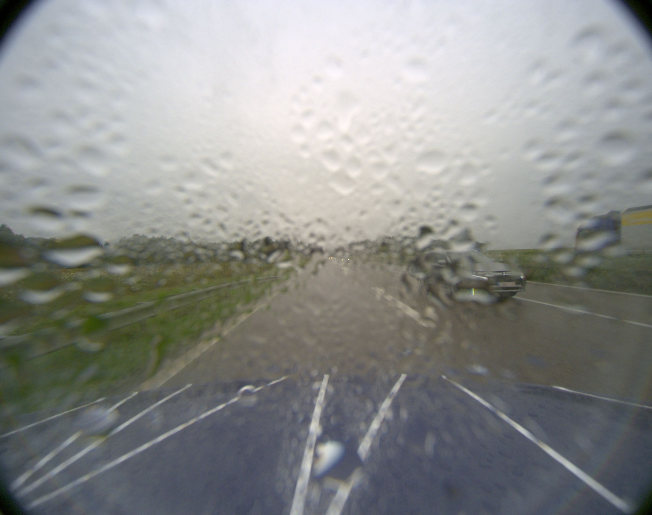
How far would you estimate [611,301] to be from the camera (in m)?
6.98

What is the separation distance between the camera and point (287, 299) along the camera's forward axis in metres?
9.14

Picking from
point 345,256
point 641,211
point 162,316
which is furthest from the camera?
point 345,256

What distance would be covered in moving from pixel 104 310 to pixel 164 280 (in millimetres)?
6207

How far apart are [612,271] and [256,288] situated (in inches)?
602

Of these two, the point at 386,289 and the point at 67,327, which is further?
the point at 386,289

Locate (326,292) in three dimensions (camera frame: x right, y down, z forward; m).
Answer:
(-0.06, 1.45, 10.33)

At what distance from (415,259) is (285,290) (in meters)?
6.63

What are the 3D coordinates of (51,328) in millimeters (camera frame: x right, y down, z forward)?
(-8271, 2051, 6869)

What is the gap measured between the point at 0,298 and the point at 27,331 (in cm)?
351

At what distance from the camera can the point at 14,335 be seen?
6238 millimetres

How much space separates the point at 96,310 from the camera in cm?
864

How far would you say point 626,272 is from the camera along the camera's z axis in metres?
8.33

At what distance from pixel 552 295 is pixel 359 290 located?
6.88m

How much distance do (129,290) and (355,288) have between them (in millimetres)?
11396

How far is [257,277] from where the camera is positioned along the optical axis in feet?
69.5

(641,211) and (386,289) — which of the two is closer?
(386,289)

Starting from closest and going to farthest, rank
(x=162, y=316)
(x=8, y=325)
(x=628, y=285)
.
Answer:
(x=162, y=316), (x=8, y=325), (x=628, y=285)

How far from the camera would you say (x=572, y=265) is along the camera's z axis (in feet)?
36.3

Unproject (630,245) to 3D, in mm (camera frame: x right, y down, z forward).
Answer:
(18603, -916, 14057)

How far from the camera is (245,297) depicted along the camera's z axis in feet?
31.2

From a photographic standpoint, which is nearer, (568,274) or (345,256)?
(568,274)

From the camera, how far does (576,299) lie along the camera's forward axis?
7342mm
